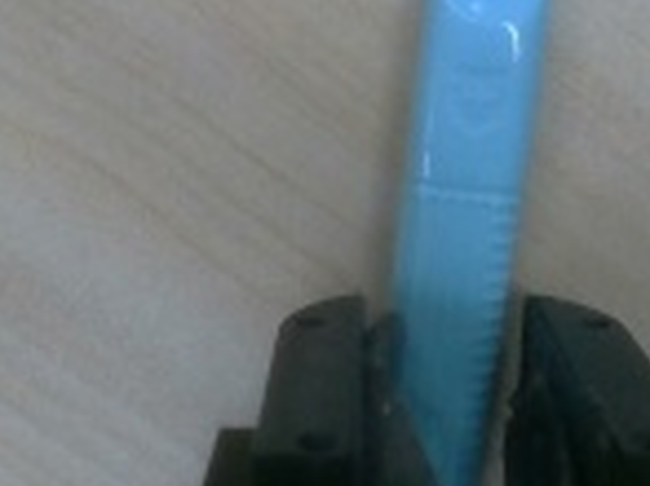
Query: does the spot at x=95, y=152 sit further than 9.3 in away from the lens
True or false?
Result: false
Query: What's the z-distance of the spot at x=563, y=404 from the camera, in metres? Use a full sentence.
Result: The camera sees the spot at x=563, y=404 at a depth of 0.079 m.
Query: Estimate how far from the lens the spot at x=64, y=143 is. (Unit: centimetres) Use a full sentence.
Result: The spot at x=64, y=143 has a depth from the camera of 11.5 cm.
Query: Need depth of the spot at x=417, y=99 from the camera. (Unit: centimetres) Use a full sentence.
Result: The spot at x=417, y=99 lies at roughly 9.1 cm from the camera.
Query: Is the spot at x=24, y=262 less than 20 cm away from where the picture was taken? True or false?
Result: true
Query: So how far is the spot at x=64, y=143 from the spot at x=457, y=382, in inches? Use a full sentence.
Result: The distance from the spot at x=64, y=143 to the spot at x=457, y=382 is 2.2 in.
